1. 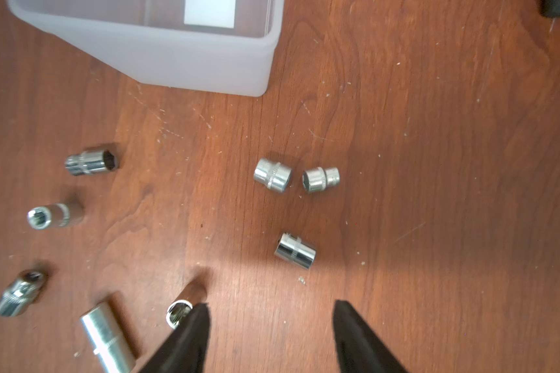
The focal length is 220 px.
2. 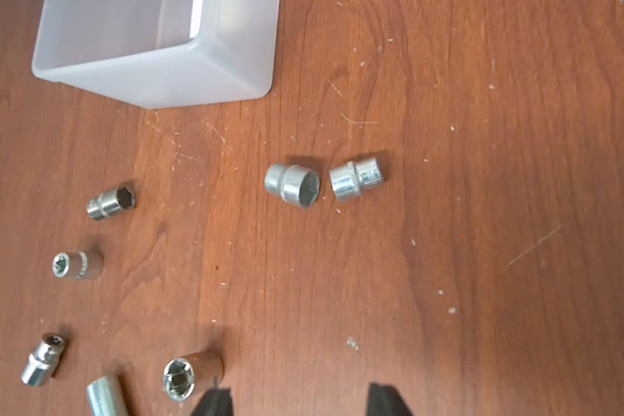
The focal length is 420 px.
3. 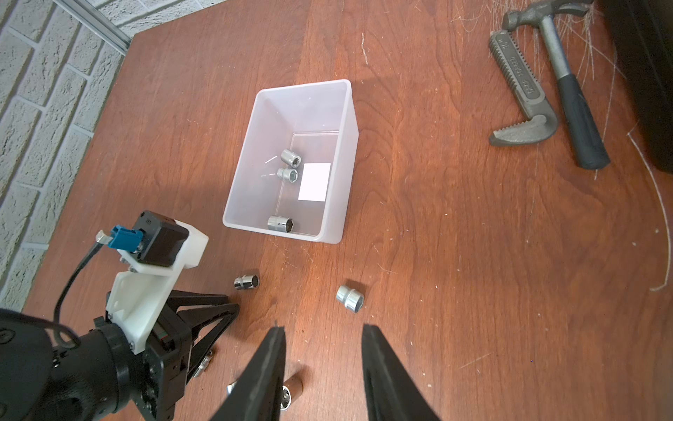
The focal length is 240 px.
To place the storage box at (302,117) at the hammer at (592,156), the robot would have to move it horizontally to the right in the image.
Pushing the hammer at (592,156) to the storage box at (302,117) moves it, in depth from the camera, farther
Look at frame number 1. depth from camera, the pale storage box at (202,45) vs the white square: closer
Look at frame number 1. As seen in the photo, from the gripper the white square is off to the left.
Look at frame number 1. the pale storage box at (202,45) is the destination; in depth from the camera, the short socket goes closer
